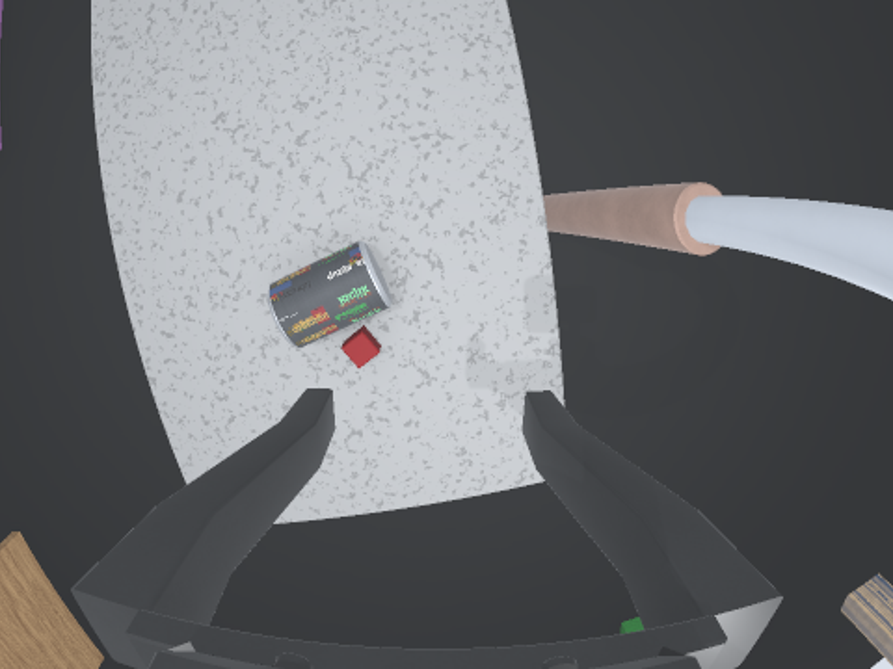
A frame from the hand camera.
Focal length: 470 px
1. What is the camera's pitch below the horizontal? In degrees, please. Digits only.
74
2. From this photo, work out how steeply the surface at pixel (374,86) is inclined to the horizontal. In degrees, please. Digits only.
0
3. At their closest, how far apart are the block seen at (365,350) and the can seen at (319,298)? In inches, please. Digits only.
0.5
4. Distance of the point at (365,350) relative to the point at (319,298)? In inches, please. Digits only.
3.4
